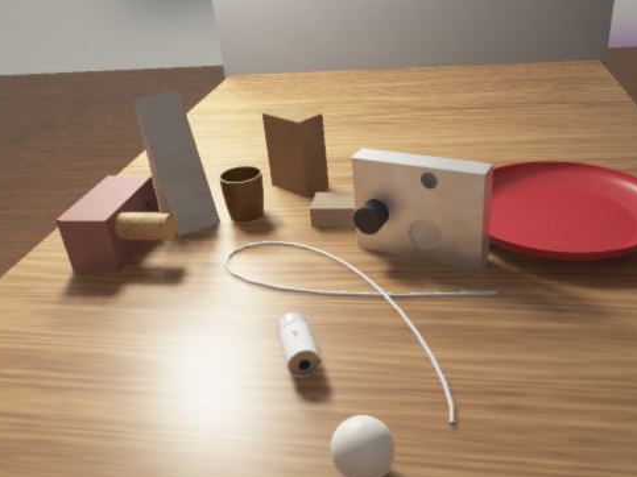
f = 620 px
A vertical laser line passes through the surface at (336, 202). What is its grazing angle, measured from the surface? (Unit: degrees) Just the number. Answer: 89
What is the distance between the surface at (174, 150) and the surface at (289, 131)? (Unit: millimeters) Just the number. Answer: 133
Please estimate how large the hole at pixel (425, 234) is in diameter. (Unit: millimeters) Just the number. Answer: 33
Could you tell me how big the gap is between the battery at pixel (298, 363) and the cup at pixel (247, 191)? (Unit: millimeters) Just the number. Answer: 225
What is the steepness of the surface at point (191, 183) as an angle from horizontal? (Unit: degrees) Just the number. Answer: 66
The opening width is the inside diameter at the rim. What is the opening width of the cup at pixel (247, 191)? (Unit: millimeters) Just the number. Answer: 45
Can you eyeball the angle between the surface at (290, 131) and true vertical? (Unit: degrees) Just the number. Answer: 0
